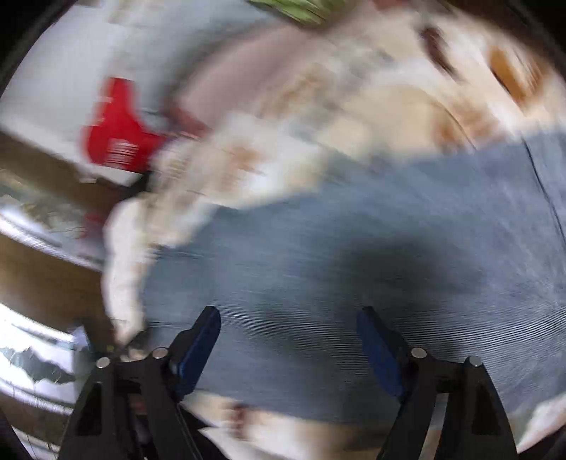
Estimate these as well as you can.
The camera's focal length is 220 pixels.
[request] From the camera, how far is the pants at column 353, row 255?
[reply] 0.153 m
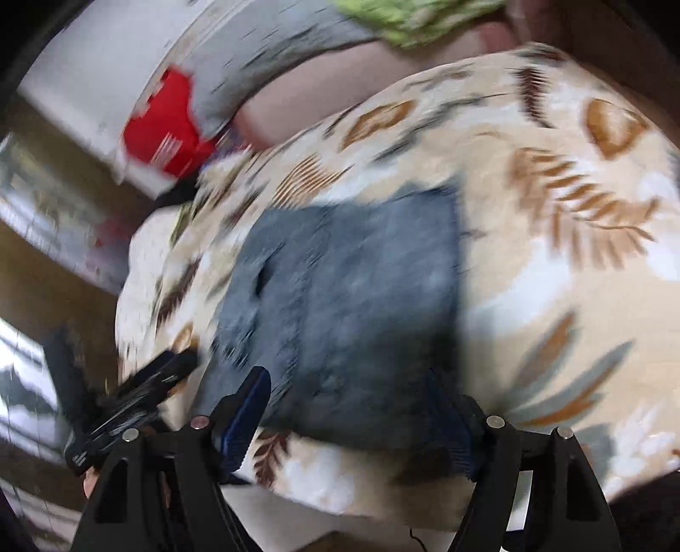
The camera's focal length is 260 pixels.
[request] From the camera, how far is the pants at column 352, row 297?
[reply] 0.163 m
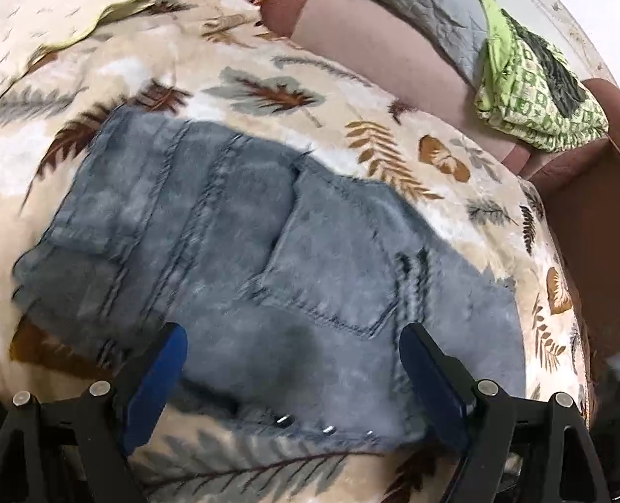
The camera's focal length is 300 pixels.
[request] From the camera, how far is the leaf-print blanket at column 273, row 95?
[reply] 0.336 m
